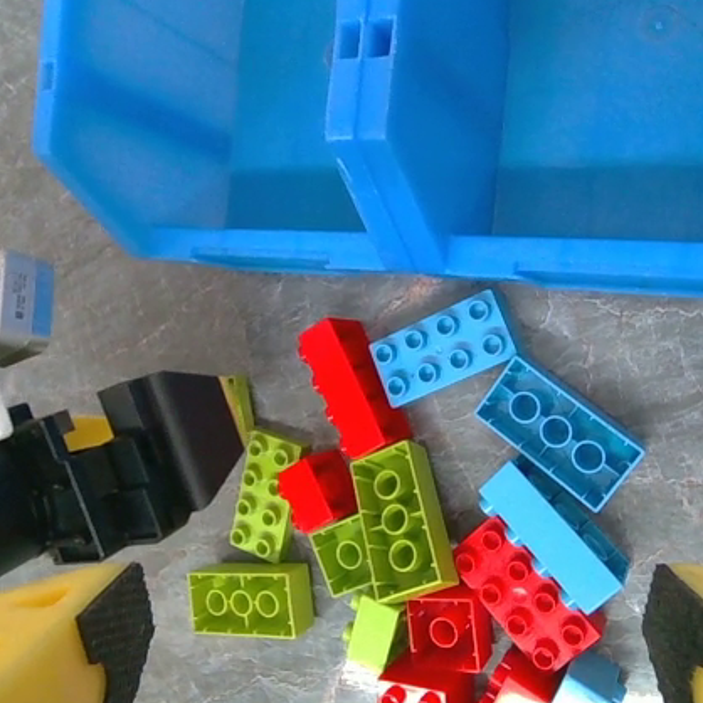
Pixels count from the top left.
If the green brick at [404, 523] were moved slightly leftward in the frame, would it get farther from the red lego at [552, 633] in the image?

yes

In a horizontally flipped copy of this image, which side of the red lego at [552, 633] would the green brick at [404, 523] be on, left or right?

right

